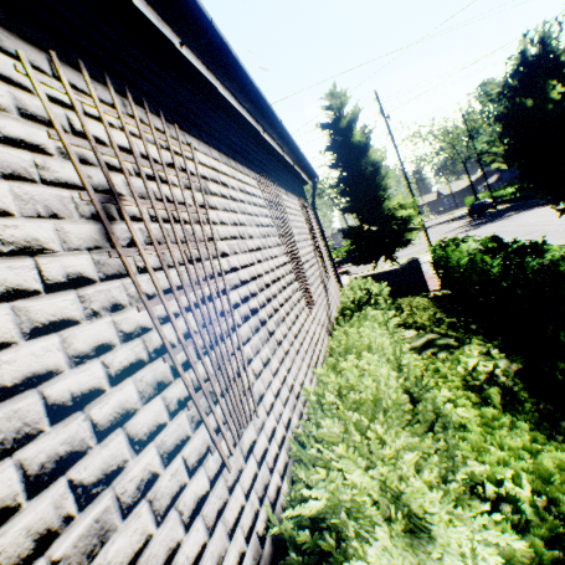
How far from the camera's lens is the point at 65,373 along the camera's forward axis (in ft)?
3.57

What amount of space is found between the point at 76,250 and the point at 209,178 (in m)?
1.79

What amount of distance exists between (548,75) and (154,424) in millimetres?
13321

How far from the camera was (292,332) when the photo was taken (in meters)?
3.93

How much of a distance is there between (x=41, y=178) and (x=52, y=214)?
13 cm

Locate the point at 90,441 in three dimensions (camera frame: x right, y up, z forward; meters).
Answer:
(-0.55, -0.45, 1.11)

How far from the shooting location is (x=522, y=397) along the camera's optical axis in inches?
192

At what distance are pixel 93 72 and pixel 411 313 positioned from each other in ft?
28.9

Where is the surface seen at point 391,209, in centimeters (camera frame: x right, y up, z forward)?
(671, 466, 2548)

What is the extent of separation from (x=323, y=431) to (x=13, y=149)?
6.70 feet

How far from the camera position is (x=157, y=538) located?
1.27m

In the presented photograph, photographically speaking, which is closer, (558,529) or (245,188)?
(558,529)

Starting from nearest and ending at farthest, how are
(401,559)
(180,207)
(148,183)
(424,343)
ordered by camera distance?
(401,559)
(148,183)
(180,207)
(424,343)

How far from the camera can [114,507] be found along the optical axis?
3.72ft

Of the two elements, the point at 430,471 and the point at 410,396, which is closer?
the point at 430,471

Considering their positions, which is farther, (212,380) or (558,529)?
(558,529)

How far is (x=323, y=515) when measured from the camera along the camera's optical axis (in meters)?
2.00

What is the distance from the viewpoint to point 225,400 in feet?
6.52

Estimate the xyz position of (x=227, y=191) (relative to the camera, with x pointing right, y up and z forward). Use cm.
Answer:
(-47, 77, 330)

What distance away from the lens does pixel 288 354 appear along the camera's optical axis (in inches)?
139

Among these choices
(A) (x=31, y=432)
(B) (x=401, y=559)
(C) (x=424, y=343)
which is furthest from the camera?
(C) (x=424, y=343)

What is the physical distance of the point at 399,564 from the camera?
5.59 ft

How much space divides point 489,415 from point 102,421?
435 centimetres
